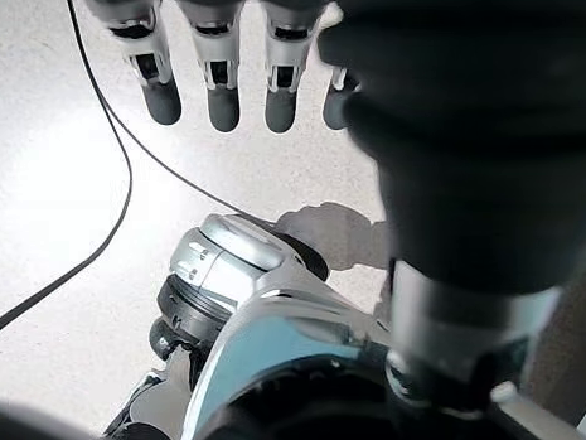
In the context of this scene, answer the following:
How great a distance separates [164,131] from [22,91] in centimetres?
24.5

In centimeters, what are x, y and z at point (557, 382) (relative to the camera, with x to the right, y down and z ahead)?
(47.1, 29.5, 77.0)

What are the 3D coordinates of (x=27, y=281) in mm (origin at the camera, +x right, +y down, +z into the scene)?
(-463, 107, 627)

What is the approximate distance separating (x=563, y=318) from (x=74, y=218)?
2.901 ft

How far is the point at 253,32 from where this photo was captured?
641 millimetres

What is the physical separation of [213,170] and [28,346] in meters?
0.452

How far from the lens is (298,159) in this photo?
66.1 cm

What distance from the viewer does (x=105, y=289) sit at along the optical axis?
63.6 centimetres

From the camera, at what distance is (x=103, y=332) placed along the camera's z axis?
640 mm

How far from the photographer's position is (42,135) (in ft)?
2.015

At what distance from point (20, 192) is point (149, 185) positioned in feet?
0.727

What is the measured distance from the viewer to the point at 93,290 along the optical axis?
63.5 centimetres

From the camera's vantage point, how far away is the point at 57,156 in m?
0.618

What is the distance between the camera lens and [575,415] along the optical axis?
769 mm

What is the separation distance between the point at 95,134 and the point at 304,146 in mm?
351

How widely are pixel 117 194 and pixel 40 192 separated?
0.132 metres

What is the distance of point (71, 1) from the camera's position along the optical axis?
23.77 inches

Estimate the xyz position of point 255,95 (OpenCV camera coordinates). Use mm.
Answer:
(-65, -206, 645)
